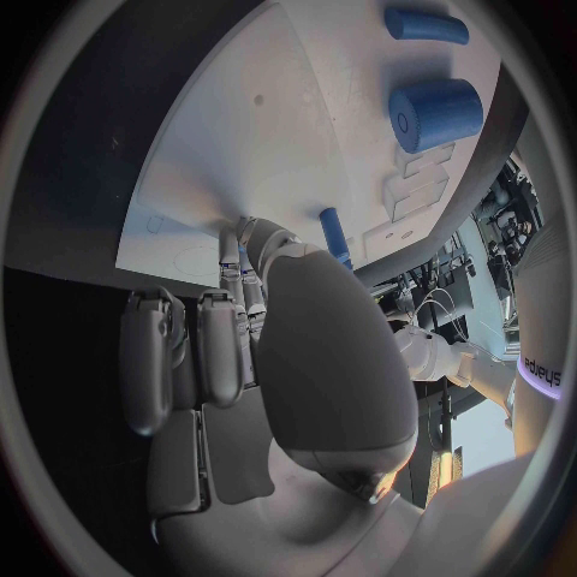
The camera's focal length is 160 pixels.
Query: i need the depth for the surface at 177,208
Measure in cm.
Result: Roughly 9.6 cm
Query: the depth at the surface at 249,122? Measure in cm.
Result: Roughly 6.7 cm
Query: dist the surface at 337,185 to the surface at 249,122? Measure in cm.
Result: Roughly 8.4 cm
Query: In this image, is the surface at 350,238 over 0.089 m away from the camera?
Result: Yes
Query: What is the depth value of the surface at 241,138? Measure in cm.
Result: Roughly 7.3 cm
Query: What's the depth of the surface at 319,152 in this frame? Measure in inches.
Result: Roughly 3.6 in
